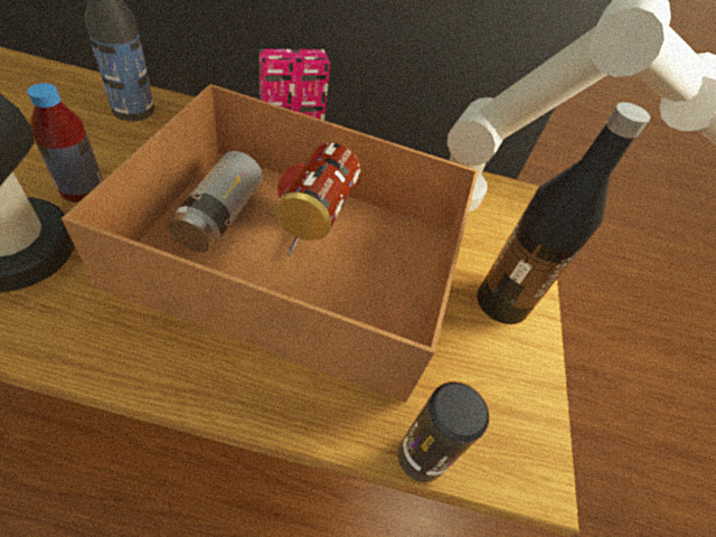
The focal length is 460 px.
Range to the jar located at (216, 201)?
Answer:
0.597 meters
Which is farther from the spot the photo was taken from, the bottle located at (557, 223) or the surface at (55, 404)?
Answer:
the surface at (55, 404)
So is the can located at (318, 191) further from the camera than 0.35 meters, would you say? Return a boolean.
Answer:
true
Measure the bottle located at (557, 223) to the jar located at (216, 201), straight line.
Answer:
0.410 meters
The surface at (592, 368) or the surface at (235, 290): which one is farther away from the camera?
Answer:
the surface at (592, 368)
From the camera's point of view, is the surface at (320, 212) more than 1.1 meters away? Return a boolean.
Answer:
false
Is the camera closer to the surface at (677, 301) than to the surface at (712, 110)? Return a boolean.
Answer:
false
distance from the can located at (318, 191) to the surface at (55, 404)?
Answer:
0.966 meters
